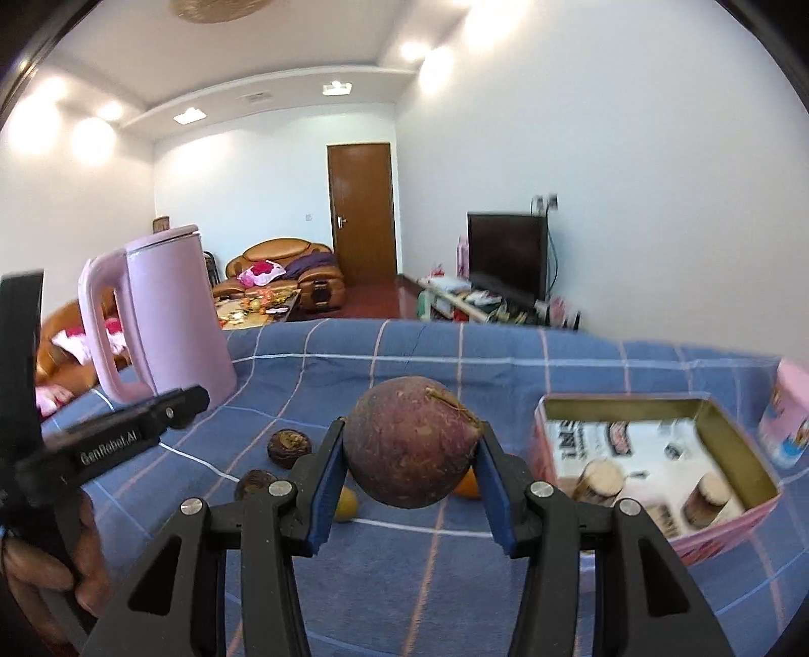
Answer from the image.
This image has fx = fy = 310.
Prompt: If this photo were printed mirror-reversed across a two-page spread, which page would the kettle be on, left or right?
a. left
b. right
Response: b

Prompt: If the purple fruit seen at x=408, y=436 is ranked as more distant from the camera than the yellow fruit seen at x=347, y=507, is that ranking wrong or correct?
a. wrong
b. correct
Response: a

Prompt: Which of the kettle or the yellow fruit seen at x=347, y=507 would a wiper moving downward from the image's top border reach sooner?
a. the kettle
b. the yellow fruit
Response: a

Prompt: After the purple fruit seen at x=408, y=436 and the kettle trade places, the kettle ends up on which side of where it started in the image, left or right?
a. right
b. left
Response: a

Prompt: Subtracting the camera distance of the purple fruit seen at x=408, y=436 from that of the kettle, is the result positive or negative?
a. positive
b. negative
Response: a

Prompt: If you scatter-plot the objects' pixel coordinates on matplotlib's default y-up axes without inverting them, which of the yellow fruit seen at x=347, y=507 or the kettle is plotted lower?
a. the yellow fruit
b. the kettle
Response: b

